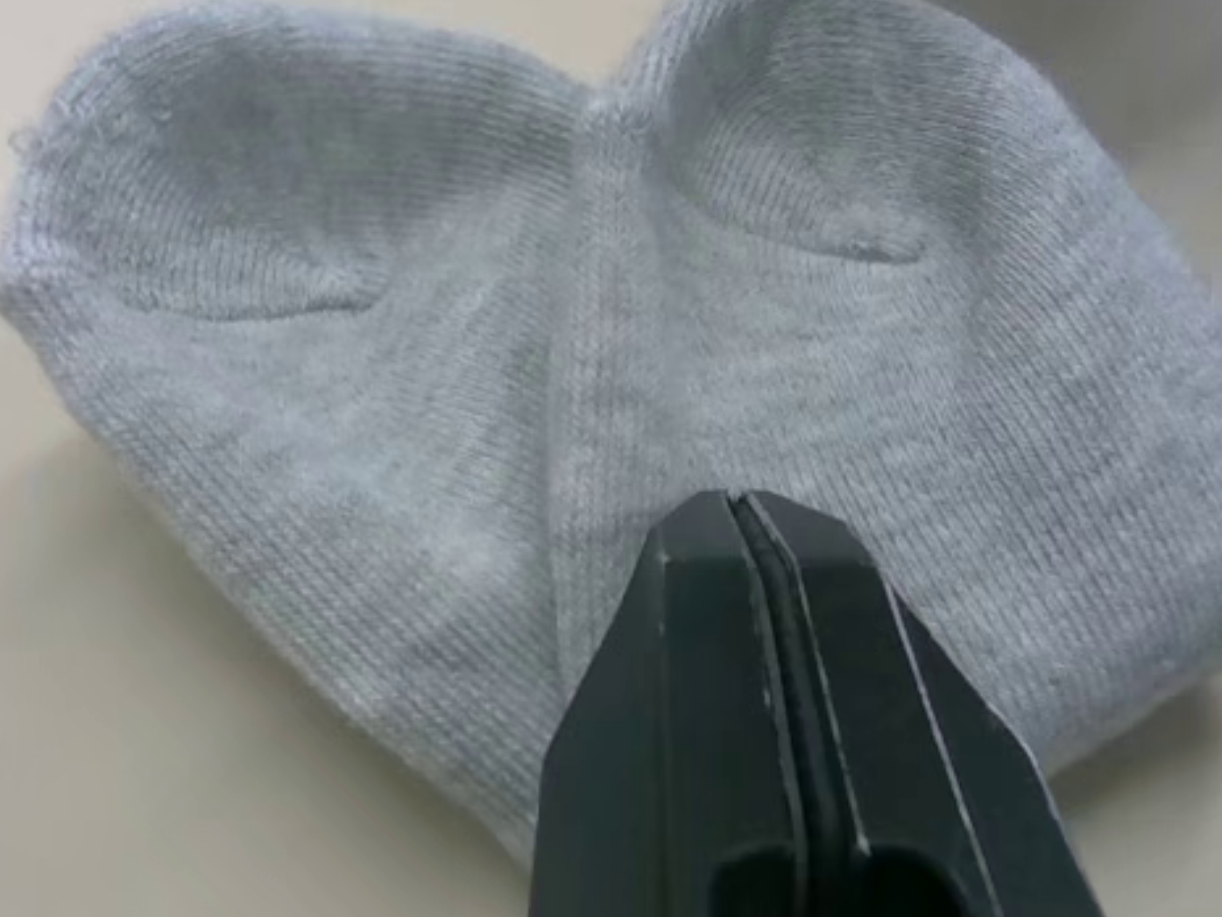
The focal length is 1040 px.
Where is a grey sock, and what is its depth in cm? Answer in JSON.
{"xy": [416, 311], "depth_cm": 11.7}
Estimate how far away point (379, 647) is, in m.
0.090
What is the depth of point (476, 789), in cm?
9.0
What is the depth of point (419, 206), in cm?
12.4
